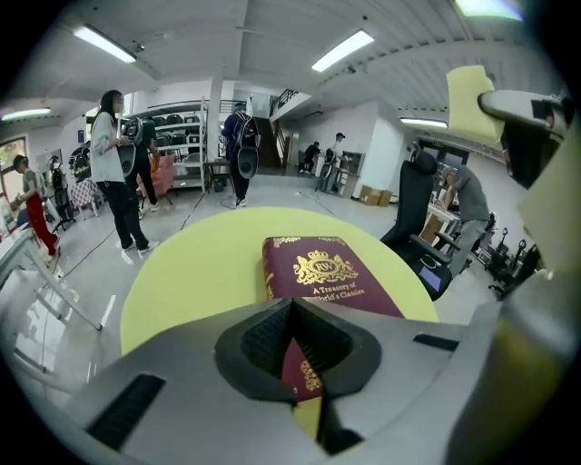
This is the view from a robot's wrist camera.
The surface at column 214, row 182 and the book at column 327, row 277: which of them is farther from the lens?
The surface at column 214, row 182.
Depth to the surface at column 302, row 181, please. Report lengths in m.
3.800 m, roughly.
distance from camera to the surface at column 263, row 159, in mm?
It's about 5092 mm away.
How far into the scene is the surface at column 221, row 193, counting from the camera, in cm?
I'd say 255.6 cm.
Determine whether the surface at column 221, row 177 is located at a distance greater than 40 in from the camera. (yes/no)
yes
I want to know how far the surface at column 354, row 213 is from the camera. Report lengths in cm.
The surface at column 354, row 213 sits about 267.2 cm away.
